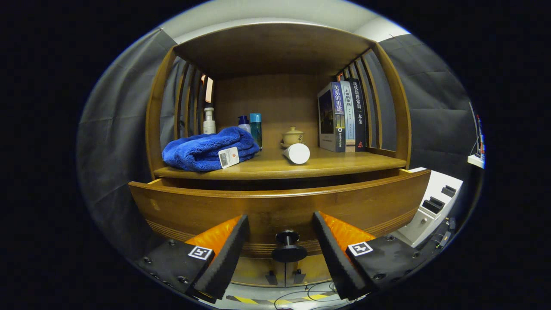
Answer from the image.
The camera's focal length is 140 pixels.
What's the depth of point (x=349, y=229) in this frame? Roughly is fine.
10 centimetres

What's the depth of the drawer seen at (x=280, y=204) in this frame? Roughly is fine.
15 centimetres

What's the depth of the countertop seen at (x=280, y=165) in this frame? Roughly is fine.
26 centimetres

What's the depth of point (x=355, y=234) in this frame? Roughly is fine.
9 centimetres

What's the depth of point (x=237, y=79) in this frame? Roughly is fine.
52 centimetres

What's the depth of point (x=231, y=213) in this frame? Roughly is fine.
15 centimetres

